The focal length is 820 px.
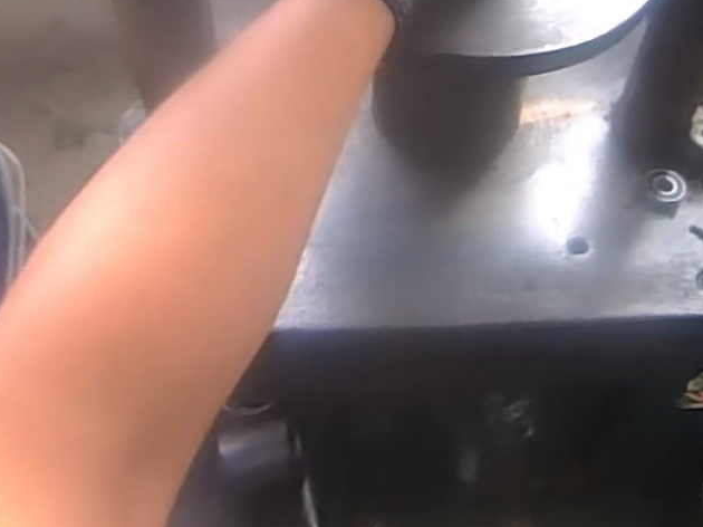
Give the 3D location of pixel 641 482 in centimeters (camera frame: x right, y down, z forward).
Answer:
(32.3, 23.9, 90.5)

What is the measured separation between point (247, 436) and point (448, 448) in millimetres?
217

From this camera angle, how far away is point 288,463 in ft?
3.007

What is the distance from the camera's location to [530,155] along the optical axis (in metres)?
0.673

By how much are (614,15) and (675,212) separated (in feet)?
0.712

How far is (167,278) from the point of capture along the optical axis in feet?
0.924

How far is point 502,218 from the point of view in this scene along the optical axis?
0.646 metres

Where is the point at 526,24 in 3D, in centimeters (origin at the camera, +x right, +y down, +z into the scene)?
(10.7, -14.5, 47.4)

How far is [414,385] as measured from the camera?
91.5 centimetres

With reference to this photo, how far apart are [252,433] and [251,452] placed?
0.061 ft

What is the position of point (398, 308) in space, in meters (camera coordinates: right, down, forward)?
(0.039, 0.032, 0.623)

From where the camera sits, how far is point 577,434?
904 millimetres

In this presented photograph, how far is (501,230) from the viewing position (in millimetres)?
643

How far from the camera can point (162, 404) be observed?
284 mm

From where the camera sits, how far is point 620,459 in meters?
0.906
